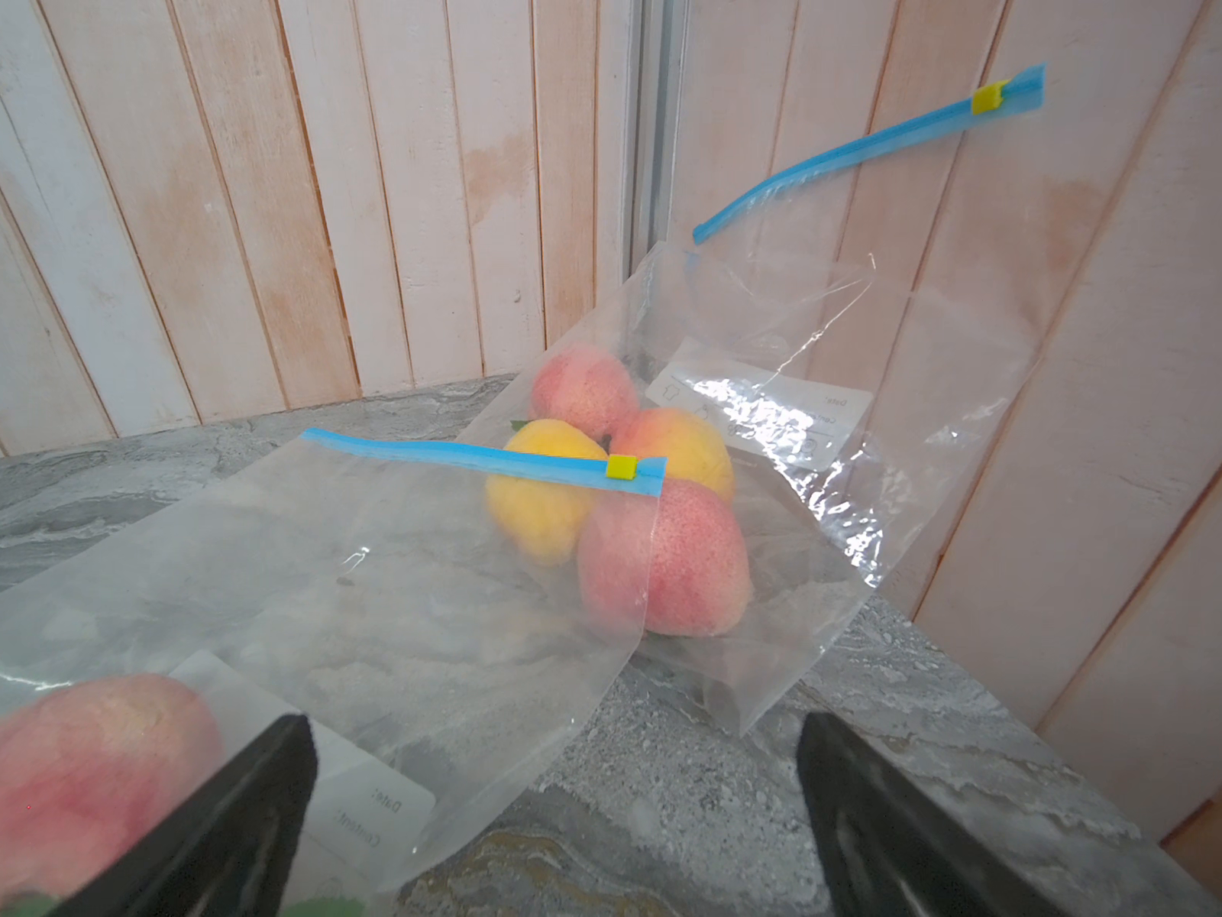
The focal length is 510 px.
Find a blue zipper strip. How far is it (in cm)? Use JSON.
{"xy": [948, 119], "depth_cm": 23.5}
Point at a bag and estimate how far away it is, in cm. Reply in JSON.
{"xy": [357, 587], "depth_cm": 29.6}
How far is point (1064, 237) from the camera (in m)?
0.209
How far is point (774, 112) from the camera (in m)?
0.330
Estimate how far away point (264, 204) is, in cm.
40.5
